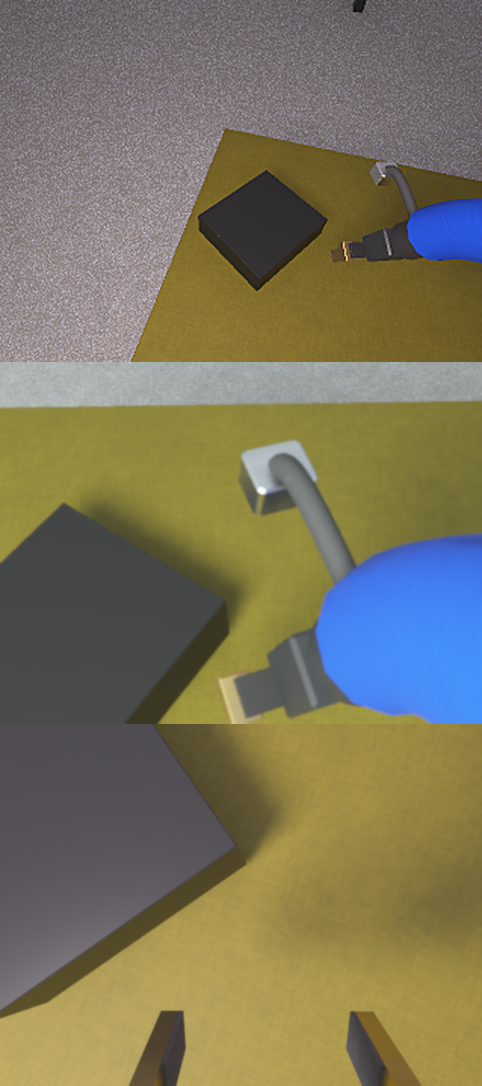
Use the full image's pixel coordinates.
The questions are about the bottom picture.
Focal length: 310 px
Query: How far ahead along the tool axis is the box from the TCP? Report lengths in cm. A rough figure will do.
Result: I'd say 6 centimeters.
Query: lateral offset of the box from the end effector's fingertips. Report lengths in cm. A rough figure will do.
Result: 10 centimeters to the left, more or less.
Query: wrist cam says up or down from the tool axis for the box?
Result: Up, in its own frame.
